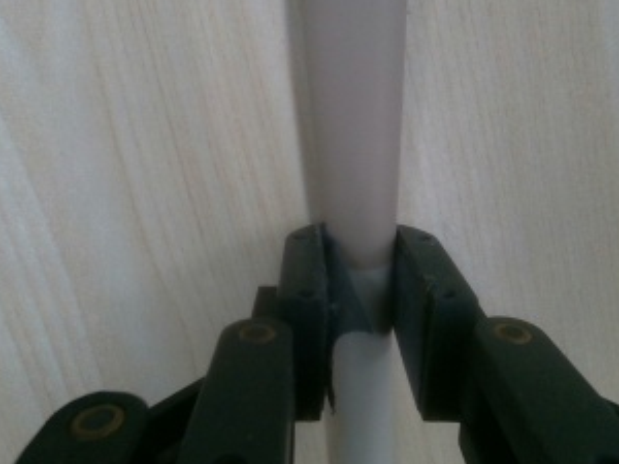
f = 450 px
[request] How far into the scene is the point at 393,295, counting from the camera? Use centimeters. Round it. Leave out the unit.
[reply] 9
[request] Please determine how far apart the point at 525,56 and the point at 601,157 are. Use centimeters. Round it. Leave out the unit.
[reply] 3
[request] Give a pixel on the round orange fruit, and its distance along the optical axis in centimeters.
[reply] Round orange fruit not visible
